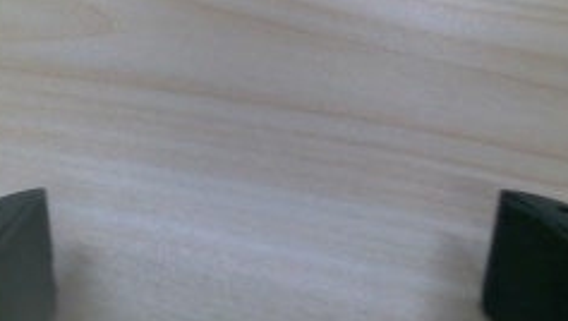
Input: camera to the spot at pixel (x=22, y=51) distance pls
[m] Round it.
Output: Maybe 0.12 meters.
Input: Now determine: the spot at pixel (x=540, y=307) or the spot at pixel (x=89, y=235), which is farther from the camera?
Output: the spot at pixel (x=89, y=235)
Input: i need the depth for the spot at pixel (x=99, y=288)
[m] Round it.
Output: That's 0.10 meters.
